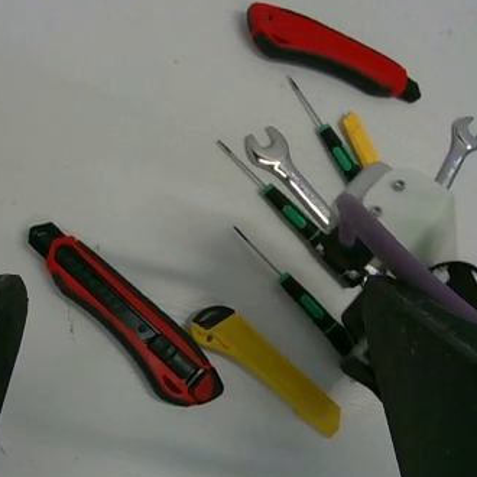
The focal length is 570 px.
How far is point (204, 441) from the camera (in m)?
0.364
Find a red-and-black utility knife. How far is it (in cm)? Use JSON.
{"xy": [177, 369], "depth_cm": 35.0}
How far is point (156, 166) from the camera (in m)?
0.397
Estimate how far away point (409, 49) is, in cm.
48.2
